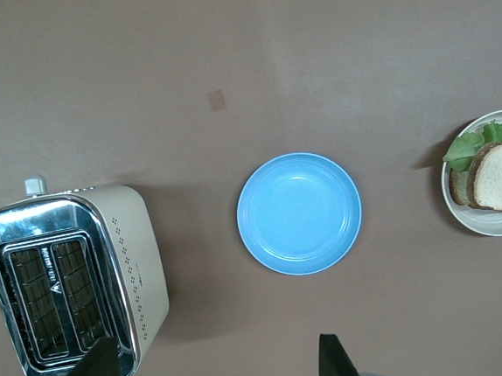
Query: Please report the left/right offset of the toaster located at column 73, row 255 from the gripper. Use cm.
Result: left by 20.2 cm
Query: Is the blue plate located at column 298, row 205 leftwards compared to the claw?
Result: no
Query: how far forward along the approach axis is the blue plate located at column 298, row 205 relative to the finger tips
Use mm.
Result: ~398 mm
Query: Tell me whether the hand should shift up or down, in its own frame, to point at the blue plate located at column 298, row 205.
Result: up
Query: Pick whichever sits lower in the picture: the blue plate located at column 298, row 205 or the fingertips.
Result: the fingertips
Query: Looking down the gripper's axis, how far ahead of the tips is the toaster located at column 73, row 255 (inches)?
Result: ~10.2 in
